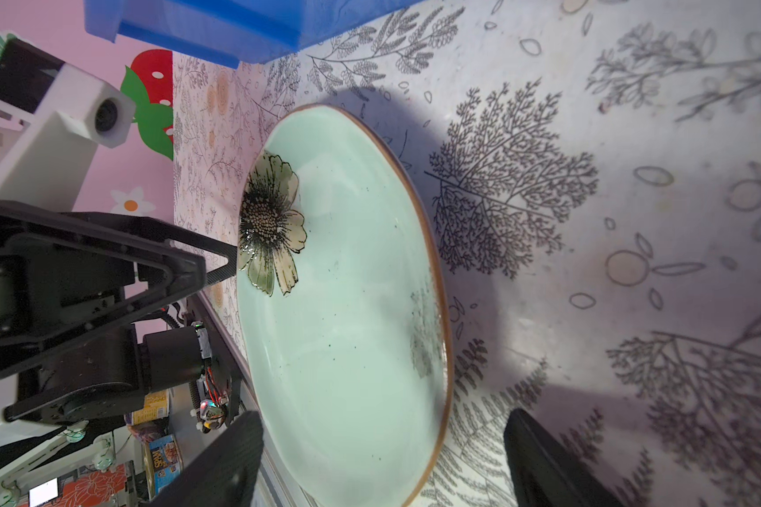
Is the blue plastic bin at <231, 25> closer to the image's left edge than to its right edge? yes
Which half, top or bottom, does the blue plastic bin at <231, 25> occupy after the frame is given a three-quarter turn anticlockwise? top
